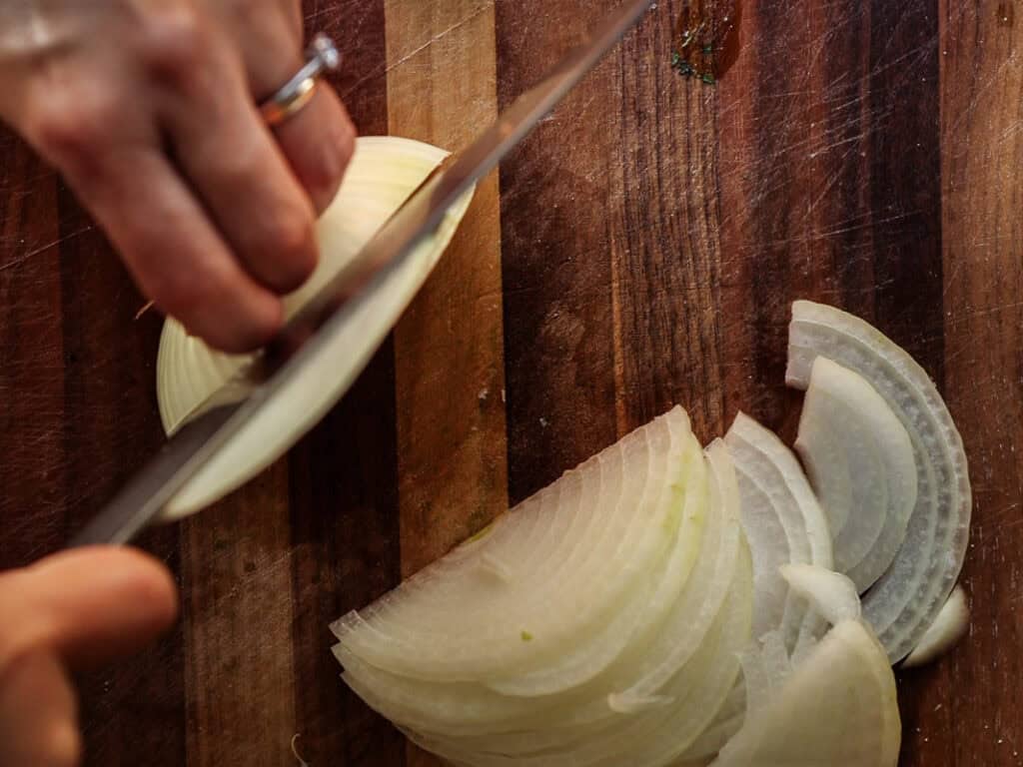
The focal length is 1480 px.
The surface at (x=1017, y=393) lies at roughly 36.5 cm from the camera.
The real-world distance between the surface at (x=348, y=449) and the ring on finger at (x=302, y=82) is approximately 11.2 cm.
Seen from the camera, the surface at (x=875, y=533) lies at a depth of 35.6 cm.
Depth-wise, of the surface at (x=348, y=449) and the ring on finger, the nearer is the ring on finger.
